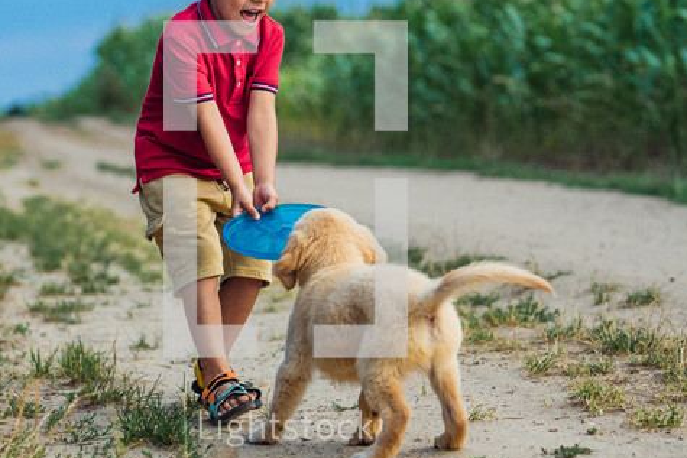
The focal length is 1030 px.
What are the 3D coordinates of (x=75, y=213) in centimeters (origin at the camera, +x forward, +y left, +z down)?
(1172, 310, -18)

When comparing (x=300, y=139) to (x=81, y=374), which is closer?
(x=81, y=374)

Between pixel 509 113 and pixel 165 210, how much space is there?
12.0 m

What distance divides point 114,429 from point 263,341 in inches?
71.2

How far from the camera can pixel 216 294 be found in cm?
445

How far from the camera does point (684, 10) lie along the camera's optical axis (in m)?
13.1

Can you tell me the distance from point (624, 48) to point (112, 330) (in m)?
9.64

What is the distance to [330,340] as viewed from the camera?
12.4 feet

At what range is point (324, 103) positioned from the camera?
69.5ft

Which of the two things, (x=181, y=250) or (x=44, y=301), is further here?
(x=44, y=301)

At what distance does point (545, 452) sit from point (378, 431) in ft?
2.26

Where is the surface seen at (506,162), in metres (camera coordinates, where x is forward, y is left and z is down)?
(15.59, -2.45, -1.00)

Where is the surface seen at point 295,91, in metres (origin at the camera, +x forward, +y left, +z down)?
(23.97, 1.13, -3.22)

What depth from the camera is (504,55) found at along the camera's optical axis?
1598cm

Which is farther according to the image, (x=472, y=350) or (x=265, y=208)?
(x=472, y=350)

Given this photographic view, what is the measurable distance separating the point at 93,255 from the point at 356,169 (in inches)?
309

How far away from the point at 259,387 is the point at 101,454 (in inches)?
45.2

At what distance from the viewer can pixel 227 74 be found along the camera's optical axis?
4.34 meters

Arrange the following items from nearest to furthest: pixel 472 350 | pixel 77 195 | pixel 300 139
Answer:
pixel 472 350 < pixel 77 195 < pixel 300 139

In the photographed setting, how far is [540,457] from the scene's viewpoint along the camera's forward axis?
3894 millimetres

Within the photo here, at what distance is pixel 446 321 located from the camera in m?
3.71

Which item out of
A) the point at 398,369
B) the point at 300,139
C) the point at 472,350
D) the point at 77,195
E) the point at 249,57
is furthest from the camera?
the point at 300,139

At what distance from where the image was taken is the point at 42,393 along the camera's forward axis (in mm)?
4906
